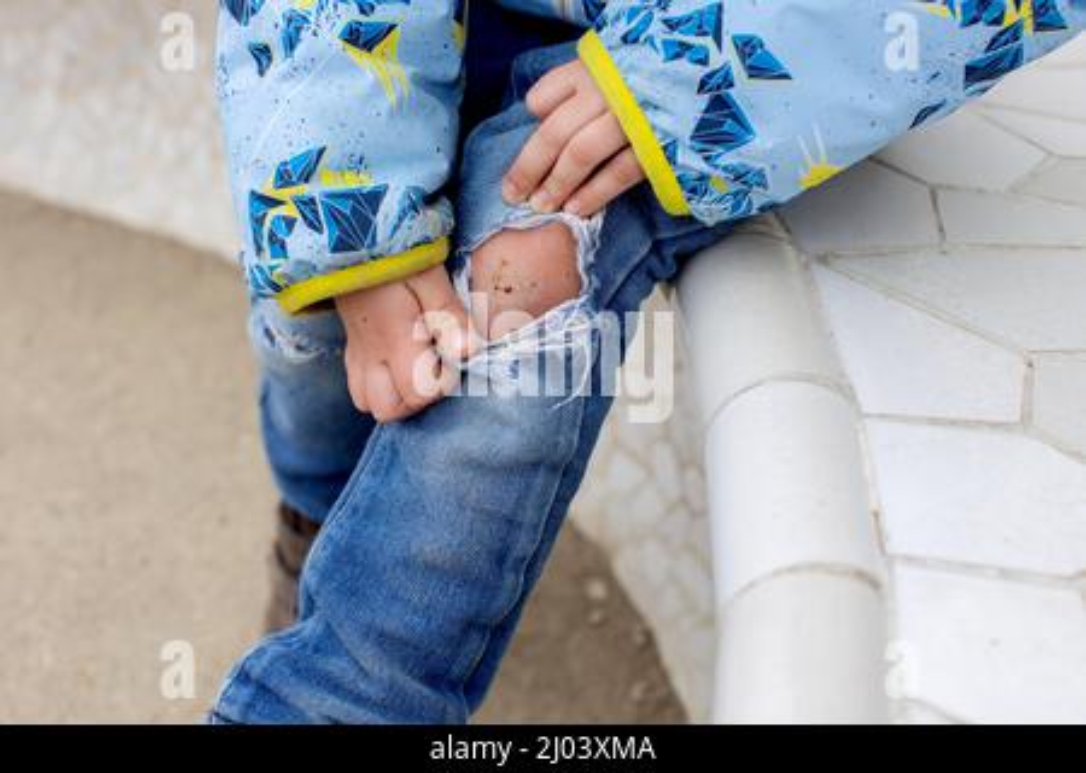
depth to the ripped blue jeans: 1.13 meters
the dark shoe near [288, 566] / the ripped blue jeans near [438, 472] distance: 0.52 meters
